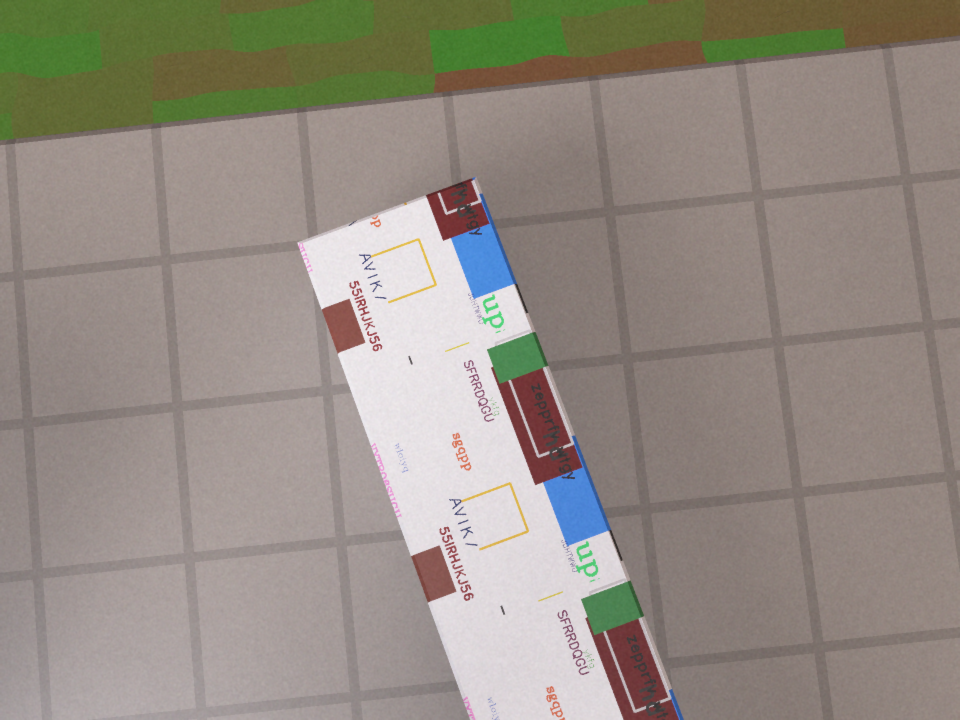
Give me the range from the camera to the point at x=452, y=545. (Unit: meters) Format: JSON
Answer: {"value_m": 0.347}
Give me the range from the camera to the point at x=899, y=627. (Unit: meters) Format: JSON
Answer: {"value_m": 0.379}
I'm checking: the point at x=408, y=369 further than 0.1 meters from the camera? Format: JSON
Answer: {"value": true}
